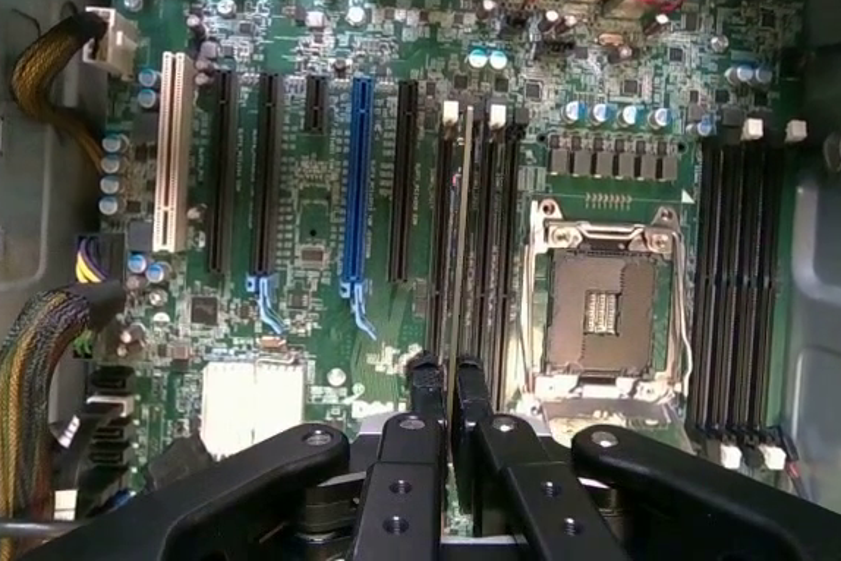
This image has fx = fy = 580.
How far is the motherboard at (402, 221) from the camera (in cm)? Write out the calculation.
True size: about 27.7 cm
Endpoints: (98, 233), (707, 210)
Size in pixels = sqrt((707 - 98)^2 + (233 - 210)^2) = 609 px
Distance from the camera = focal length * true size / size in pixels = 580 * 27.7 / 609 = 26.4 cm
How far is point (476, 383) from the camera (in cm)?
14.2
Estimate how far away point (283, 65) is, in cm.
26.3
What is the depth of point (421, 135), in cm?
26.6
